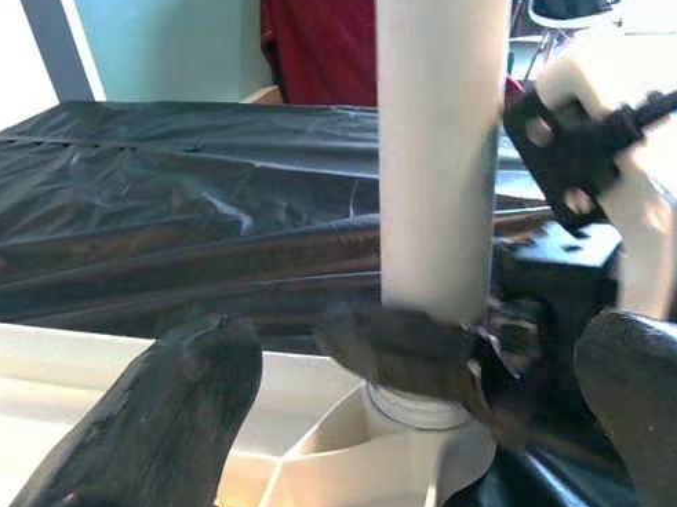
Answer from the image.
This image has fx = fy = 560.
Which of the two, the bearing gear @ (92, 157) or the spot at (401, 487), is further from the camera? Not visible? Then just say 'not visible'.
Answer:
not visible
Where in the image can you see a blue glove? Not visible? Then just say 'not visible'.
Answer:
not visible
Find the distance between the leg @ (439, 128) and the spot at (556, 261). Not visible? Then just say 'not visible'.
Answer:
49 millimeters
